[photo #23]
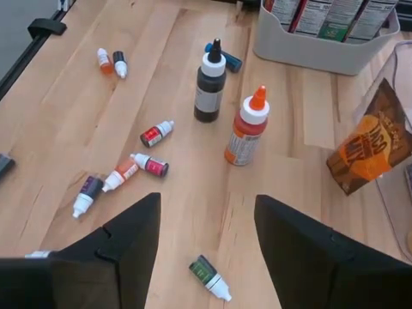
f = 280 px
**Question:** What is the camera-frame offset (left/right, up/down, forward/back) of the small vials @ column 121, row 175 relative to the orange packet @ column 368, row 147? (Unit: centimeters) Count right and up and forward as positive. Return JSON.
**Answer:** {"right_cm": -26.4, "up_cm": -3.1, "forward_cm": 3.5}

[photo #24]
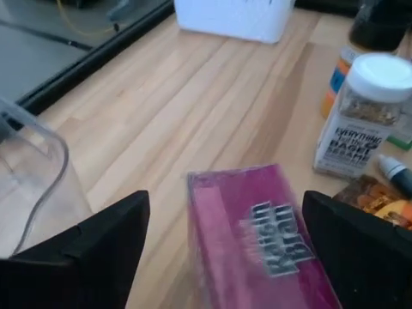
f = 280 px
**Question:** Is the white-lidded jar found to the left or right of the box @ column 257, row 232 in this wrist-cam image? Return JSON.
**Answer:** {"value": "right"}

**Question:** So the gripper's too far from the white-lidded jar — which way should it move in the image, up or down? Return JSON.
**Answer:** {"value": "up"}

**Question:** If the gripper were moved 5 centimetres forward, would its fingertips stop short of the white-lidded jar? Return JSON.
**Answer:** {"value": true}

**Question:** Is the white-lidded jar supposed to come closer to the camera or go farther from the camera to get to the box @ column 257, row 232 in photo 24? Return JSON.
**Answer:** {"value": "closer"}

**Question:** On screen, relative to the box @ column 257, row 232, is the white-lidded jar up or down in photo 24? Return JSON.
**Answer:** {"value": "up"}

